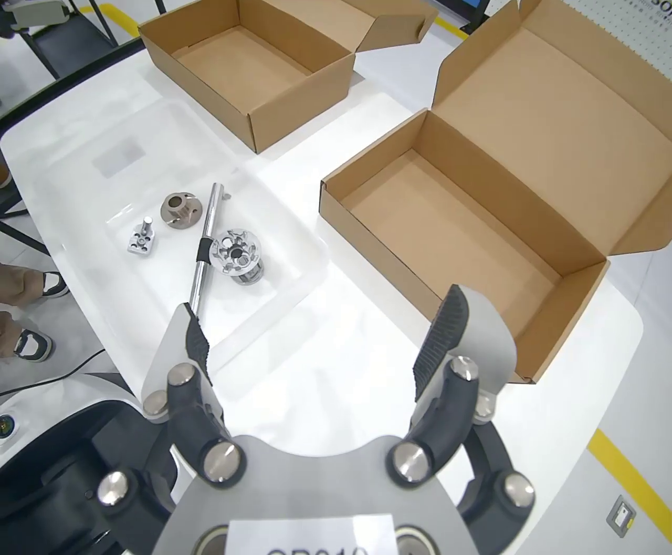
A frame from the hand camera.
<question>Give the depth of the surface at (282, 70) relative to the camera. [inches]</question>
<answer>The depth is 17.5 inches.</answer>
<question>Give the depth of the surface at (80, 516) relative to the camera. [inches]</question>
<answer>The depth is 18.1 inches.</answer>
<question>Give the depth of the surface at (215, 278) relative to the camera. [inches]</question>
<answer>The depth is 13.0 inches.</answer>
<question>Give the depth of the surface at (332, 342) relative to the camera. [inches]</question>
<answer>The depth is 12.3 inches.</answer>
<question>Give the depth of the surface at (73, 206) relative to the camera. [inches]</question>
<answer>The depth is 13.5 inches.</answer>
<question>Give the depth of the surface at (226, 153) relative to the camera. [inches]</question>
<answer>The depth is 15.3 inches.</answer>
